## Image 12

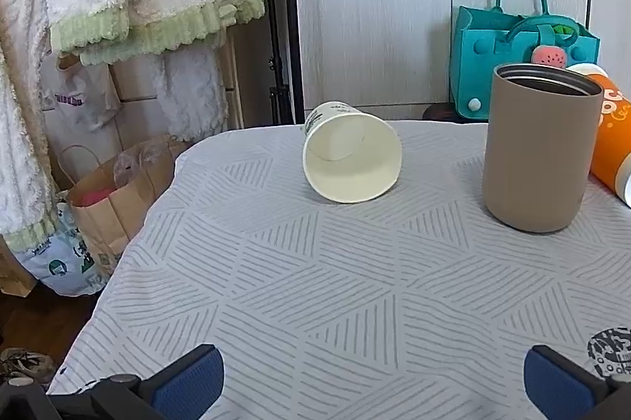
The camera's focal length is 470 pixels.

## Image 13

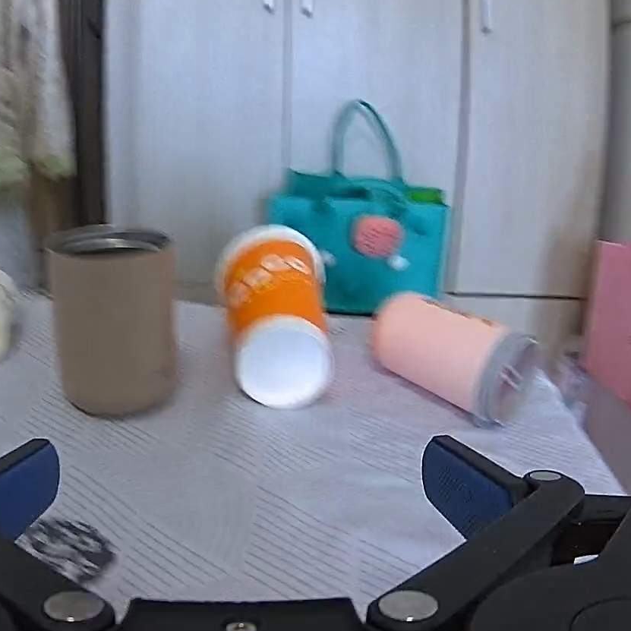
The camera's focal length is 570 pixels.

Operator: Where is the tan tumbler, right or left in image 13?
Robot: left
